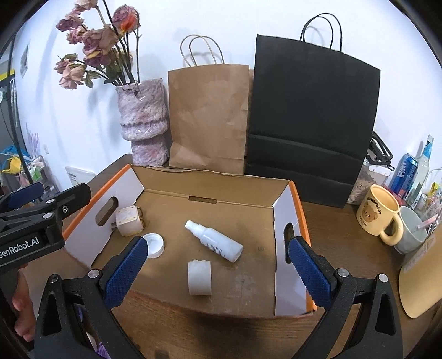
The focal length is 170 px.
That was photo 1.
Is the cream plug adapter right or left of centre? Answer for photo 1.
left

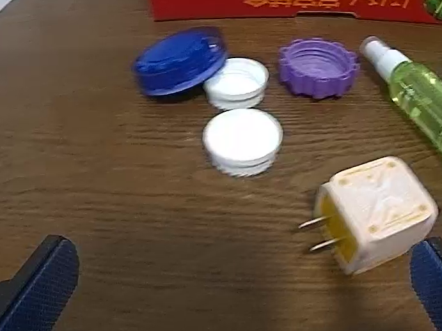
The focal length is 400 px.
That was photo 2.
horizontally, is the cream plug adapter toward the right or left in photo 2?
right

